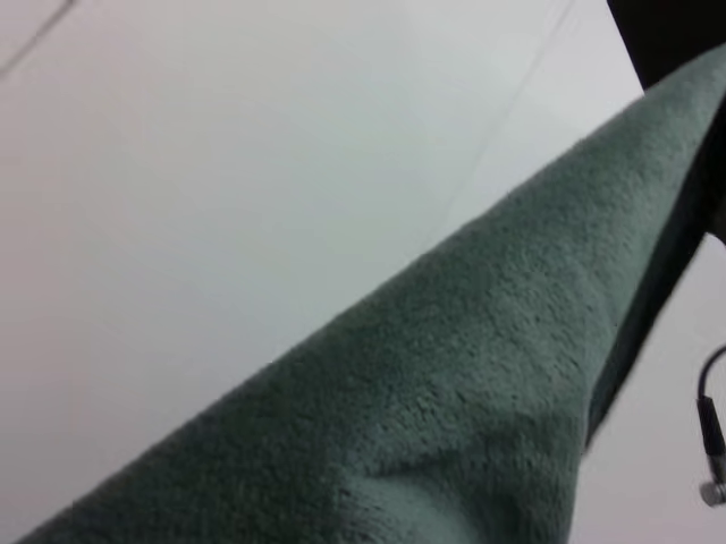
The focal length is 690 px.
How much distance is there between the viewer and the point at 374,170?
2.193 ft

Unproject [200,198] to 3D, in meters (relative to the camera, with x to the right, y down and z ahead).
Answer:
(-0.123, -0.060, 0.547)

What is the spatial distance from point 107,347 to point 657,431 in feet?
2.253

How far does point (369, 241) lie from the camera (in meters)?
0.676

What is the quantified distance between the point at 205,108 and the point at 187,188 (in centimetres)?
6.4

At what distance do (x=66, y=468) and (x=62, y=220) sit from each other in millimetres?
176

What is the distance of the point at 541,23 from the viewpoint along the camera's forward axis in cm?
81.0

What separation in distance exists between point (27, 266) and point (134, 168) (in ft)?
0.332

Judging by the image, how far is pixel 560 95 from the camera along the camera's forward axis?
863 millimetres

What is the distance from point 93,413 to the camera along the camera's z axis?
0.508 m

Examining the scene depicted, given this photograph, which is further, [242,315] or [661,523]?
[661,523]

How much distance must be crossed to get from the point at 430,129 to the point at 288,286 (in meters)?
0.232

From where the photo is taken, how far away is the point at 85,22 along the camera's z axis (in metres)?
0.469

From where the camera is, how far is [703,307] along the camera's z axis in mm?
956

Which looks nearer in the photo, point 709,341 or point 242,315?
point 242,315

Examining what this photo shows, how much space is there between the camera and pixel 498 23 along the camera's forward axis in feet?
2.486

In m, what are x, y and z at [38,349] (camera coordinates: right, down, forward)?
(-0.219, 0.051, 0.480)

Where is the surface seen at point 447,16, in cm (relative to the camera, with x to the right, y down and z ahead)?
(9.3, -26.1, 70.1)

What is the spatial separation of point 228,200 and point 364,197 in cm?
15.1

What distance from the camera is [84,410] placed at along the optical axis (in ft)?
1.653

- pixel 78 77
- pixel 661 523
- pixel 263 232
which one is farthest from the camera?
pixel 661 523

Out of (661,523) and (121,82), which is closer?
(121,82)

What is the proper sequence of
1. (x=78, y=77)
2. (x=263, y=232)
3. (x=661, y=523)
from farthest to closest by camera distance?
1. (x=661, y=523)
2. (x=263, y=232)
3. (x=78, y=77)
